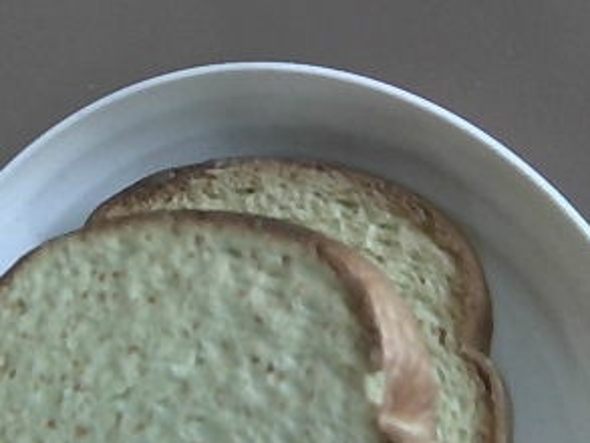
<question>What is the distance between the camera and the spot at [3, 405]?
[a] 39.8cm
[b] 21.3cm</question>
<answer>[b]</answer>
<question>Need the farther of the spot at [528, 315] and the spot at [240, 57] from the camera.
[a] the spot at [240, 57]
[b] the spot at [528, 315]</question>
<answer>[a]</answer>
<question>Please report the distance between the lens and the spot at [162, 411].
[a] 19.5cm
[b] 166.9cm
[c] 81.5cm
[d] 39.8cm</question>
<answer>[a]</answer>
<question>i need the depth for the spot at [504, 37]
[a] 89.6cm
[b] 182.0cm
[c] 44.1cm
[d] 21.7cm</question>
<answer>[d]</answer>
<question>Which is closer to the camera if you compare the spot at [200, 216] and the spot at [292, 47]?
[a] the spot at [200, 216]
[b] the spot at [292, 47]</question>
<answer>[a]</answer>
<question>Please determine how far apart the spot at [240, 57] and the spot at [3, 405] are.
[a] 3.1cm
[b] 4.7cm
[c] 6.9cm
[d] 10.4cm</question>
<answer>[d]</answer>
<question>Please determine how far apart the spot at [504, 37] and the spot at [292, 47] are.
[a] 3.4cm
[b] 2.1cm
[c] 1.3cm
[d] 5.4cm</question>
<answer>[d]</answer>
